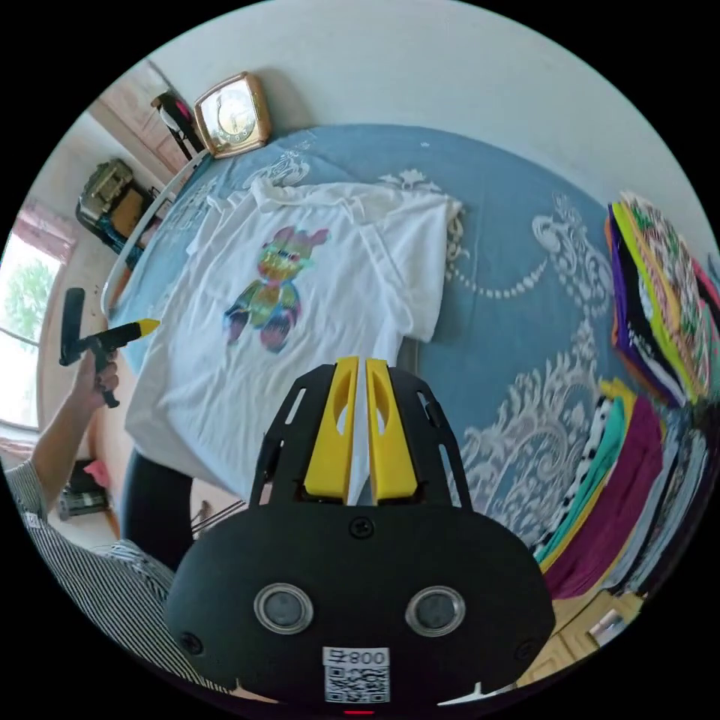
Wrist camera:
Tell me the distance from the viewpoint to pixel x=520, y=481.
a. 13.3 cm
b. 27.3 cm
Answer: b
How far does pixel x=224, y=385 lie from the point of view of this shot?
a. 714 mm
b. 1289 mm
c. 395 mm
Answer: c
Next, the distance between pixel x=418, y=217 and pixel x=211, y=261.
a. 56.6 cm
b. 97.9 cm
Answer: a
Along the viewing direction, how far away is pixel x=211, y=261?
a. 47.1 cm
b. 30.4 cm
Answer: a
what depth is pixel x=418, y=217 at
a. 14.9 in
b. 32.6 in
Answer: a
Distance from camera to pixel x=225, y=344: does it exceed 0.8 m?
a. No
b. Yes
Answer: a
